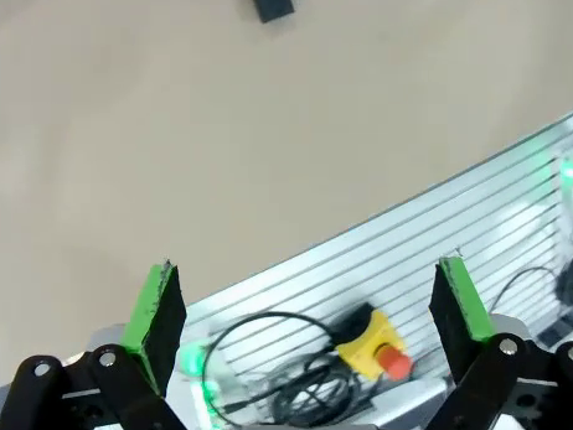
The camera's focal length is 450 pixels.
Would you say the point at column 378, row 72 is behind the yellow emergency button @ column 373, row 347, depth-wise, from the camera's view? no
